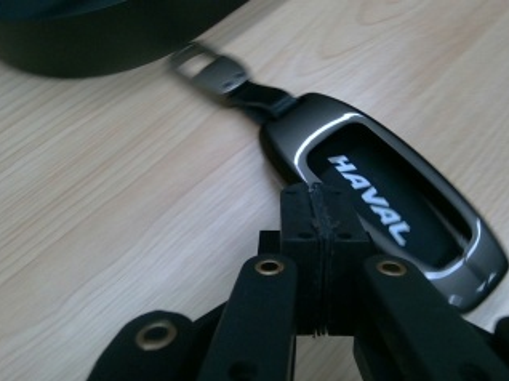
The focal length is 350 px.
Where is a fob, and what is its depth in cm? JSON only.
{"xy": [330, 148], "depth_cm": 12.7}
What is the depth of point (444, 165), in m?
0.128
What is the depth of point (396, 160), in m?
0.122
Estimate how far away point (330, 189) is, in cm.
9.8
